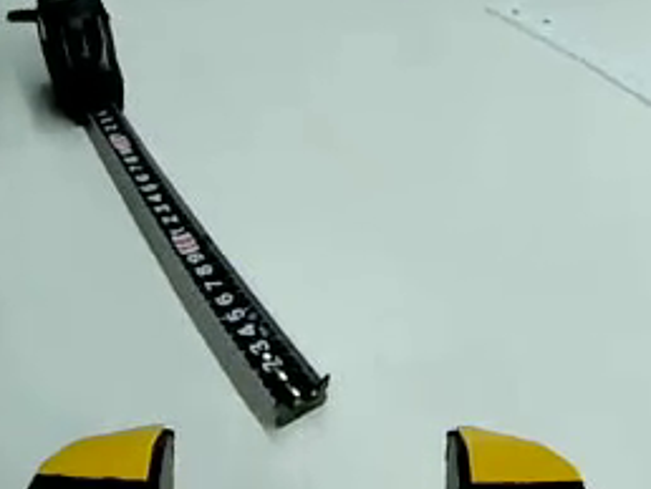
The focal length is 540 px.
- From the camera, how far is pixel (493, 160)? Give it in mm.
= 310
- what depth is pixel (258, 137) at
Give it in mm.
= 321
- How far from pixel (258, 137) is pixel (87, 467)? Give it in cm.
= 25.9
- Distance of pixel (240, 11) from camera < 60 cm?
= Yes
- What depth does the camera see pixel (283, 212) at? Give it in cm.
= 27.7
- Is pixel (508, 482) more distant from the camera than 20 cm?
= No
